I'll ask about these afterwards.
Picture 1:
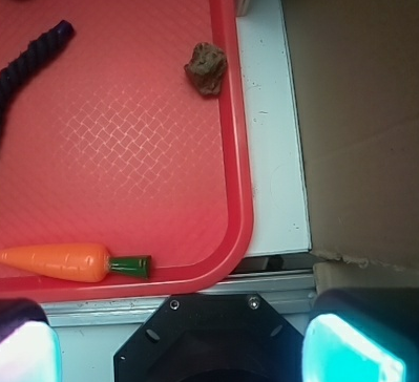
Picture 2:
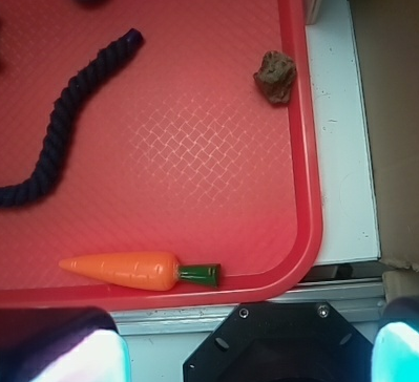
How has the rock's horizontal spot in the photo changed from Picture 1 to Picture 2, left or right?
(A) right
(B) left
(A)
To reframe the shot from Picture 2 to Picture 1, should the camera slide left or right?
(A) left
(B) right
(B)
